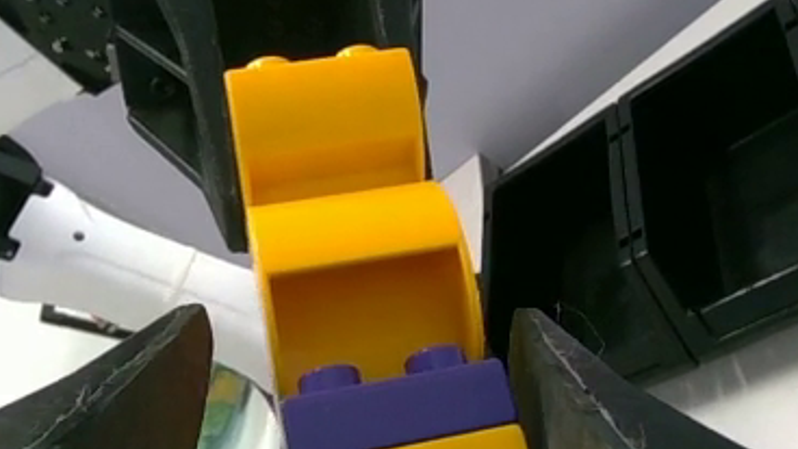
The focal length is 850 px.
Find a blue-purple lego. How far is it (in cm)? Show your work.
Pixel: (445, 400)
Edges: (284, 433), (507, 388)
Size in the image = sqrt((507 - 284)^2 + (433 - 388)^2) = 227 px
Physical size: about 3.1 cm
Depth = focal length * physical size / size in the image = 850 * 3.1 / 227 = 11.6 cm
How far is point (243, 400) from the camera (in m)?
0.94
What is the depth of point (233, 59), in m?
0.22
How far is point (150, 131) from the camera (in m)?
0.21
